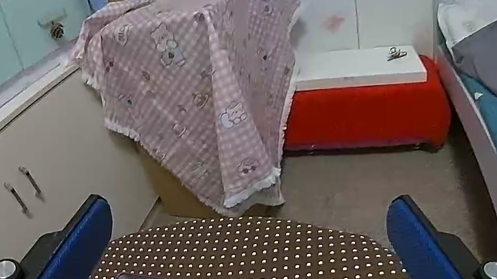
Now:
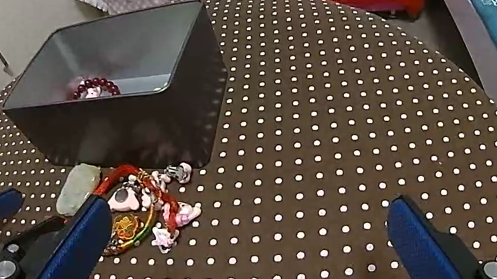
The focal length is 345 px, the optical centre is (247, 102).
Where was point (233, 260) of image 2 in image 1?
out of view
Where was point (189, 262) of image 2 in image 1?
out of view
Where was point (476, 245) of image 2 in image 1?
out of view
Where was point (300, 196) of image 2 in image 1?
out of view
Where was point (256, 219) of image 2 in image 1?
out of view
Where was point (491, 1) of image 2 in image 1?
out of view
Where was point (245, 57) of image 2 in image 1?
out of view
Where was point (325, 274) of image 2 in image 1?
out of view
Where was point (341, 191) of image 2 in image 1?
out of view
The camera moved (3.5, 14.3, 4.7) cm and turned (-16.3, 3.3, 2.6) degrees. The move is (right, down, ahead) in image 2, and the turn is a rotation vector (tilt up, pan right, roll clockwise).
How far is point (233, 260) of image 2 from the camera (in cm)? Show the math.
Same point in image 1: out of view, so can't triangulate
Estimated depth ≈ 16.8 cm
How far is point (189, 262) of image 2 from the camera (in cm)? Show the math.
Same point in image 1: out of view, so can't triangulate
Estimated depth ≈ 17.2 cm
